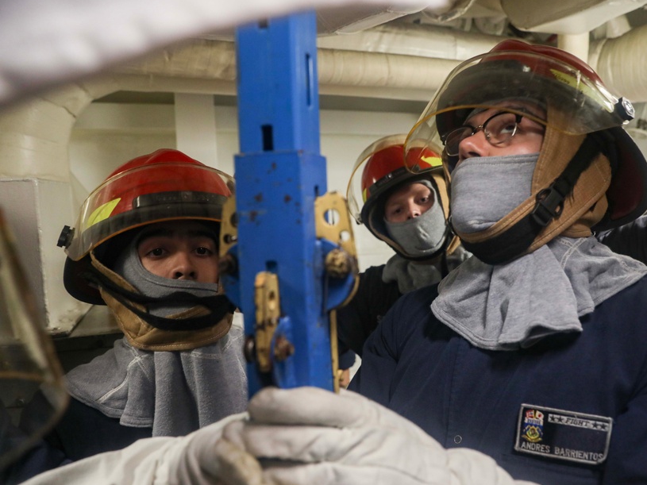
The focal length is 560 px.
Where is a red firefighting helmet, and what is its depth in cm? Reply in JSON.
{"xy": [551, 94], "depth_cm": 78.0}
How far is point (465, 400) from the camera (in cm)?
68.1
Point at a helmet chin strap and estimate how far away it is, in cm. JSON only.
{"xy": [542, 207], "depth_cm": 71.8}
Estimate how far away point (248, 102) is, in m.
0.45
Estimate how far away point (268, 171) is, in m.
0.44
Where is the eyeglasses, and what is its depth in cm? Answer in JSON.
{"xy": [491, 128], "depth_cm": 80.2}
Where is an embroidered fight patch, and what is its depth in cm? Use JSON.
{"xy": [563, 434], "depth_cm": 62.2}
